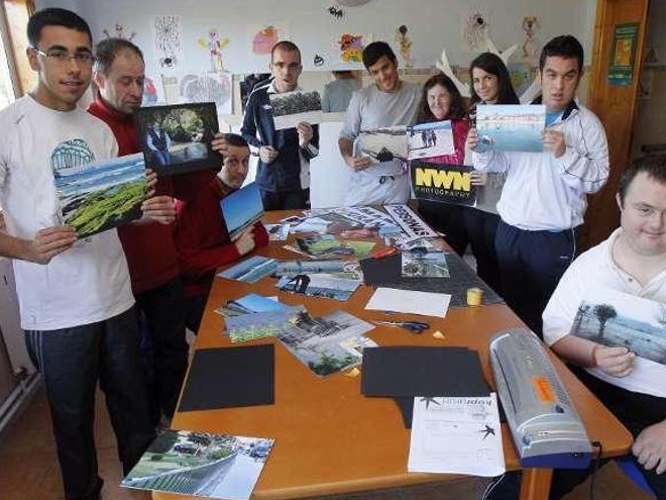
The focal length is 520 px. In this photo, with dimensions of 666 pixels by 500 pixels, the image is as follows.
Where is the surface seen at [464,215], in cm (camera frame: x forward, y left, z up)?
(284, -73, 19)

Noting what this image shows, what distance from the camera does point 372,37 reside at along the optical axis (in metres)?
3.84

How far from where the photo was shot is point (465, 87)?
13.0 feet

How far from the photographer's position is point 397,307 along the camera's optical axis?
1696 millimetres

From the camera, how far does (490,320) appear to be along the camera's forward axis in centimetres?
159

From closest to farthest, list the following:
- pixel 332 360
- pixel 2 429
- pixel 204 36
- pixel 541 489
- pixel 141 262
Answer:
pixel 541 489 → pixel 332 360 → pixel 141 262 → pixel 2 429 → pixel 204 36

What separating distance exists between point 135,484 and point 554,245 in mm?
1791

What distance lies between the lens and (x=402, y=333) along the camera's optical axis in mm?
1531

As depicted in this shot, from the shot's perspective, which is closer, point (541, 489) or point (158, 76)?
point (541, 489)

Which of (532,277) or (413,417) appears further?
(532,277)

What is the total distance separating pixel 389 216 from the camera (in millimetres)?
2730

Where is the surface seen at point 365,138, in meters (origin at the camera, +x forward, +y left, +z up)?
(2.81, -0.18, 0.60)

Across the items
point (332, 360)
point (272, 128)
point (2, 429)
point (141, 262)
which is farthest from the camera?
point (272, 128)

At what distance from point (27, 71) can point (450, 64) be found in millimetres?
2850

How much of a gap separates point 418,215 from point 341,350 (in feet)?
4.86

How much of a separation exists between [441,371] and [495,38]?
133 inches

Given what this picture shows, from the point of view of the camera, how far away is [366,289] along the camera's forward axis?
1856 mm

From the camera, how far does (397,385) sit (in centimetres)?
127

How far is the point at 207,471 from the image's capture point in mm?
1034

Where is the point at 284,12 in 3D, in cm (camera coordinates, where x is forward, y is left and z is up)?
(376, 35, 169)

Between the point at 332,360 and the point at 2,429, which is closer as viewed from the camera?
the point at 332,360

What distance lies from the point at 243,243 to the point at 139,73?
2.53ft

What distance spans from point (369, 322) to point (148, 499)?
3.90 feet
